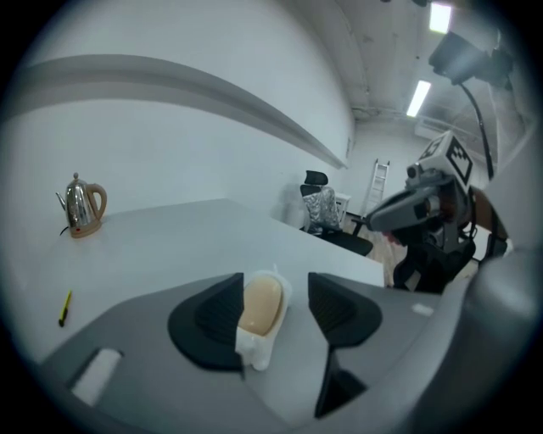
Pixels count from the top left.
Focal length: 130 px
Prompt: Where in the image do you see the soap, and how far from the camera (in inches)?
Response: column 262, row 304, 6.3 inches

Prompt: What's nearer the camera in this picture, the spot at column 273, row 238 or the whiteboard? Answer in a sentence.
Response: This photo doesn't show any whiteboard.

